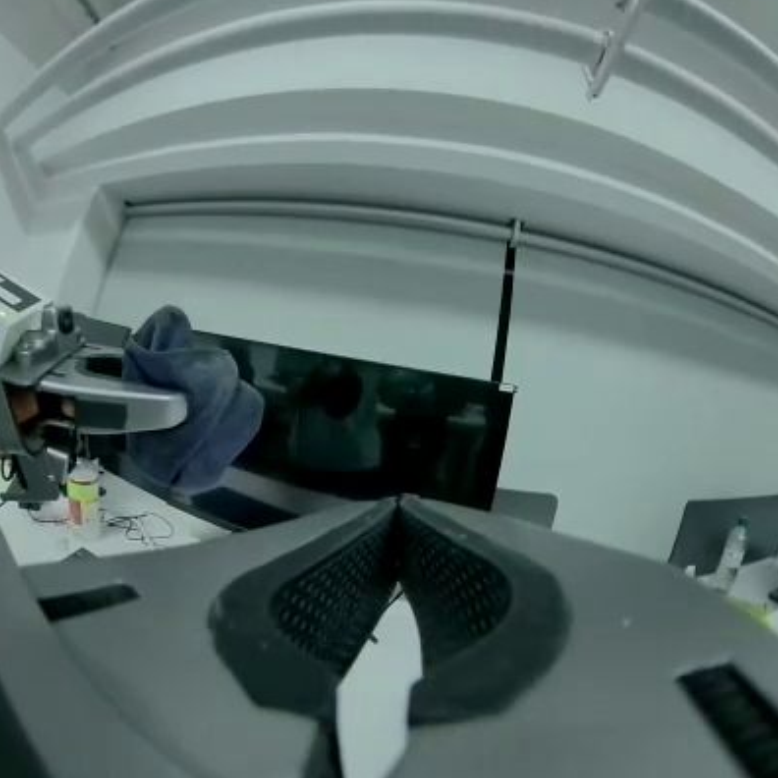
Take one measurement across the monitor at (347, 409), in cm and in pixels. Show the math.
Physical size ≈ 22.8 cm
Edges: (334, 496), (356, 360)
Size in pixels = √((356 - 334)² + (496 - 360)²) = 138 px
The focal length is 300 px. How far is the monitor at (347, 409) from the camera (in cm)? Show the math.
Depth = focal length × physical size / size in pixels = 300 × 22.8 / 138 = 49.6 cm
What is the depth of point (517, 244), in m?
0.930
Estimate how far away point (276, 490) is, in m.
0.460
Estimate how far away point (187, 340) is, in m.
0.196
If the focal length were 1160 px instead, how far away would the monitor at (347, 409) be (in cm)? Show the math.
Depth = focal length × physical size / size in pixels = 1160 × 22.8 / 138 = 191.7 cm
